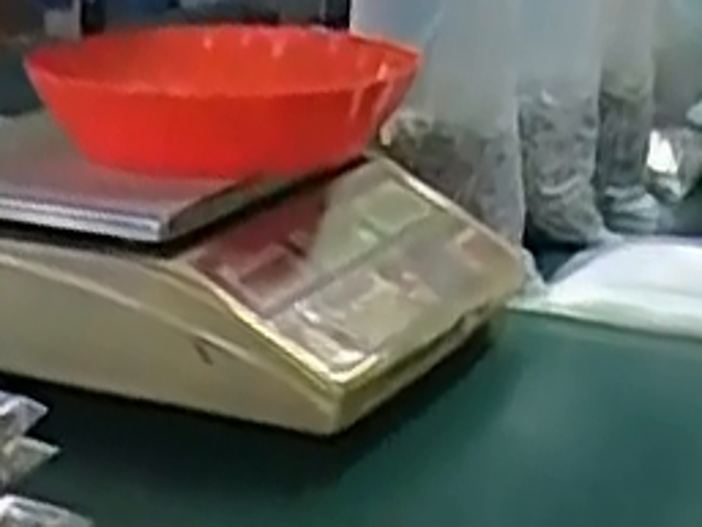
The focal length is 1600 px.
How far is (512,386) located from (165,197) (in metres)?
0.238

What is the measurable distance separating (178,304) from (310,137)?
146 millimetres

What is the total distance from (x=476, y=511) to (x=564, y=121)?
275 mm

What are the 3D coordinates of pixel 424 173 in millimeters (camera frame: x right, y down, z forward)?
(43, -53, 966)

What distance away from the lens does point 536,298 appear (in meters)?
0.974

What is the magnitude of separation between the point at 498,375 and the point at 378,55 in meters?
0.193

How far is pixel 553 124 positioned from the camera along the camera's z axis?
107.1 cm

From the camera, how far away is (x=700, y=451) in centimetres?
92.9

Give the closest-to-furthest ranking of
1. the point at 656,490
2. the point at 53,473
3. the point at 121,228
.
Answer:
the point at 121,228 < the point at 53,473 < the point at 656,490

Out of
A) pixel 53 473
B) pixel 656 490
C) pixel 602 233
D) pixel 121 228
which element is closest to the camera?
pixel 121 228

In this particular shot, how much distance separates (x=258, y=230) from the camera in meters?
0.806

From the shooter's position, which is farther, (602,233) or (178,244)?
(602,233)

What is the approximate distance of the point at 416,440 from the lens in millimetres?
897

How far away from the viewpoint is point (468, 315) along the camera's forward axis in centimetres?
84.7

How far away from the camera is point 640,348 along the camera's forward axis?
3.009 feet

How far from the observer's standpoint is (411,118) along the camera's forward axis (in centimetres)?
96.3

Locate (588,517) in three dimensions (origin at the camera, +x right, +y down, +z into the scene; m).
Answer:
(0.142, 0.153, 0.970)

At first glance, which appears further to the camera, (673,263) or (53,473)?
(673,263)

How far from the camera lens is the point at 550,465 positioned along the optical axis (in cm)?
94.8

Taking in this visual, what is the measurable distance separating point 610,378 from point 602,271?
0.108 meters

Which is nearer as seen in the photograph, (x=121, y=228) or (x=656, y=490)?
(x=121, y=228)

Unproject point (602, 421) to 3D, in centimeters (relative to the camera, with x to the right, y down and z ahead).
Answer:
(14.1, 9.0, 91.7)

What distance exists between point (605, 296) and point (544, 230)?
0.373 ft
